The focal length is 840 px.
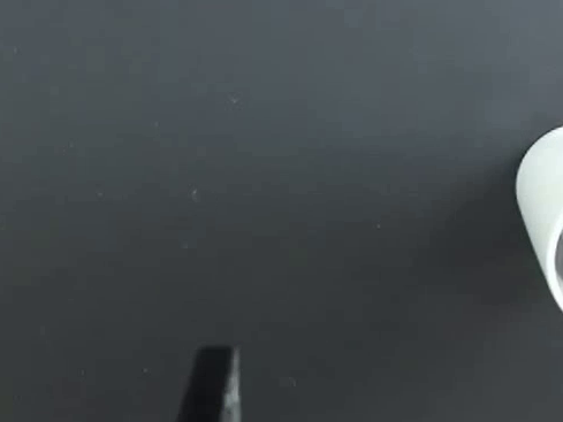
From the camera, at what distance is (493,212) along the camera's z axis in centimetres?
49.3

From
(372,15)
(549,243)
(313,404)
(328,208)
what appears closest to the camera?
(549,243)

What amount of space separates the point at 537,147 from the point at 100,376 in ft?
1.006

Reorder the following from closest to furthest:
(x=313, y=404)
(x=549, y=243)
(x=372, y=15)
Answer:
1. (x=549, y=243)
2. (x=372, y=15)
3. (x=313, y=404)

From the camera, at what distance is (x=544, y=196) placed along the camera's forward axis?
0.410m

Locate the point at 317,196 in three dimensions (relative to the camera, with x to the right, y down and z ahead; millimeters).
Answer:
(21, -8, 499)

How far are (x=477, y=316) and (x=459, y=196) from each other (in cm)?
7.9

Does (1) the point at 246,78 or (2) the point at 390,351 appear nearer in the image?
(1) the point at 246,78

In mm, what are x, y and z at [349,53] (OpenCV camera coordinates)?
(38, -87, 474)

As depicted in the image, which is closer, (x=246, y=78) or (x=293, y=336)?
(x=246, y=78)

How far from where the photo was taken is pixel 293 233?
1.665 ft

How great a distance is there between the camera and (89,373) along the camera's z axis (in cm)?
54.8

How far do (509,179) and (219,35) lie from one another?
0.184 meters

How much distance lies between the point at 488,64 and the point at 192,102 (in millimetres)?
167

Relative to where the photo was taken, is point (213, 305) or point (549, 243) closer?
point (549, 243)

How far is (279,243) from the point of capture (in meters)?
0.510

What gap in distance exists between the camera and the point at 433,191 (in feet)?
1.616

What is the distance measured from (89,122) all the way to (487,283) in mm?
254

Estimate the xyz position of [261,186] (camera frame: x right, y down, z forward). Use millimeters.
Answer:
(-11, -14, 501)

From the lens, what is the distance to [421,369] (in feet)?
1.728

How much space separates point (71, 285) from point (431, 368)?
0.232 m

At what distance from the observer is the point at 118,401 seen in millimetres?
552

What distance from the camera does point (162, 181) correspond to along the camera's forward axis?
0.505 metres
